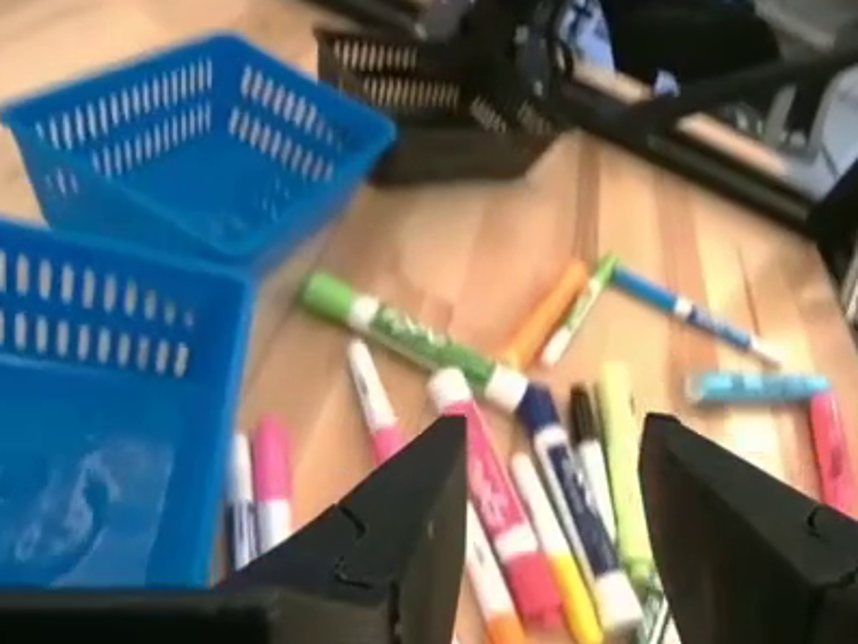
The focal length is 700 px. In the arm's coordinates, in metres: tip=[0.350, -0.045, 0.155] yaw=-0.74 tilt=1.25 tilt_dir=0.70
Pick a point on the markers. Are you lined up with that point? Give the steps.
Markers: pixel (495, 483)
Where the gripper would land if lowered vertically: below the picture
Gap right in the picture ~ 0.046 m
Gap up in the picture ~ 0.120 m
Picture right, in the arm's axes = (cos(yaw), sin(yaw)) = (cos(-0.74), sin(-0.74)) = (0.738, -0.674)
Picture up, in the arm's axes = (-sin(yaw), cos(yaw)) = (0.674, 0.738)
Move = gap right * picture right + gap up * picture up = 0.046 * (0.738, -0.674) + 0.120 * (0.674, 0.738) = (0.115, 0.058) m
Target = tip + move = (0.350, -0.045) + (0.115, 0.058) = (0.465, 0.013) m
Length of the move = sqrt(0.115**2 + 0.058**2) = 0.129 m
Lined up (within 0.02 m)? 0.129 >= 0.02, so no
